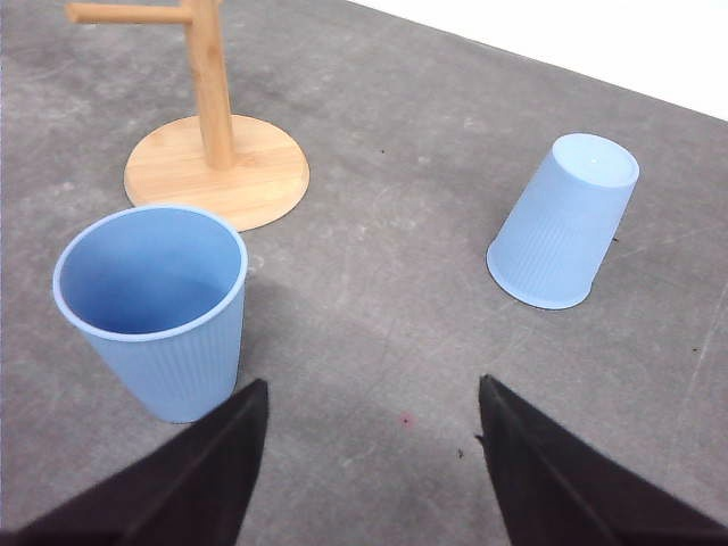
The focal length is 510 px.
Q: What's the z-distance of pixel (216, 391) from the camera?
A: 28.9 cm
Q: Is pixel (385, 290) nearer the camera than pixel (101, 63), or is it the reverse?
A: pixel (385, 290)
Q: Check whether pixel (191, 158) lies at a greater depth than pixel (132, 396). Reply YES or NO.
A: YES
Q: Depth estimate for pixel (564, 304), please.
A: 38.5 cm
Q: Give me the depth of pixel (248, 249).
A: 39.4 cm
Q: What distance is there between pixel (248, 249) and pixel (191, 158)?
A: 10.8 cm
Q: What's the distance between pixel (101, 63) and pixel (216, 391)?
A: 43.2 cm
